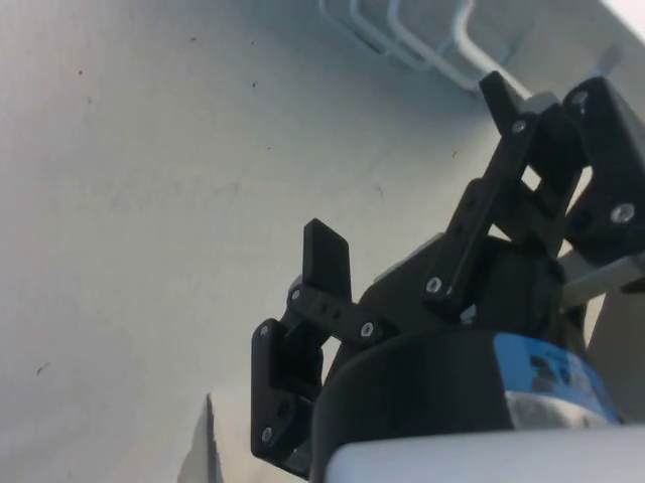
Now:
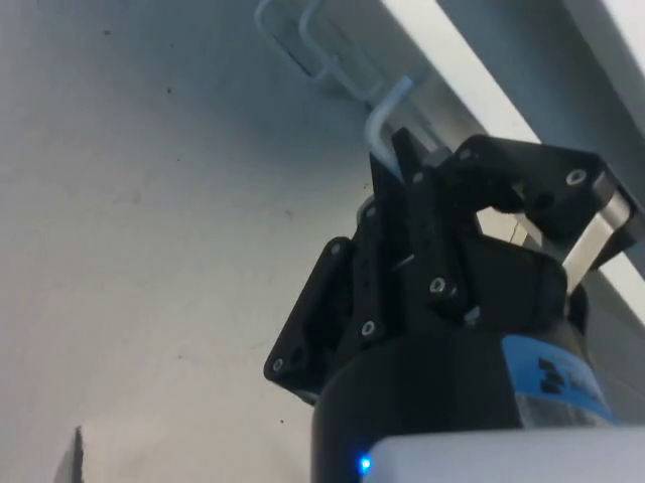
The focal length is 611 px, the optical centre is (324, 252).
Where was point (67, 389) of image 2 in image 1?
[194, 361]
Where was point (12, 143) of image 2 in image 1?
[124, 151]
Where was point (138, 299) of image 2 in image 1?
[245, 279]
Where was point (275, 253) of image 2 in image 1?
[367, 228]
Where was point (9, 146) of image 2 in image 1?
[122, 154]
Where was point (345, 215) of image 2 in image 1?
[433, 186]
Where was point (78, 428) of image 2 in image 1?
[208, 395]
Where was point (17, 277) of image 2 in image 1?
[142, 266]
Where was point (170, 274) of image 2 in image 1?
[271, 254]
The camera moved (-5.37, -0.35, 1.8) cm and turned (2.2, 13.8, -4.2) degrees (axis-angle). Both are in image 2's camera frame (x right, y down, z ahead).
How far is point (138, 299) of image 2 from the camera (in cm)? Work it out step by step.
In image 1: (245, 279)
Lens distortion: small
Corrected for the turn = (245, 279) rotated by (-2.2, -13.8, 4.2) degrees = (84, 293)
Parallax in x = 84 - 138 = -54 px
Pixels from centre = 84 - 324 = -240 px
Depth = (focal length · move right - pixels from centre · move ahead) / parallax = (611 · (-5.37) - (-240) · 1.8) / (-54) = (-3281.07 - (-432)) / (-54) = -2849.07 / (-54) = 52.8 cm
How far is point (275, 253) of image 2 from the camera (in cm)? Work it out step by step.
In image 1: (367, 228)
Lens distortion: small
Corrected for the turn = (367, 228) rotated by (-2.2, -13.8, 4.2) degrees = (220, 249)
Parallax in x = 220 - 275 = -55 px
Pixels from centre = 220 - 324 = -104 px
Depth = (focal length · move right - pixels from centre · move ahead) / parallax = (611 · (-5.37) - (-104) · 1.8) / (-55) = (-3281.07 - (-187.2)) / (-55) = -3093.87 / (-55) = 56.3 cm
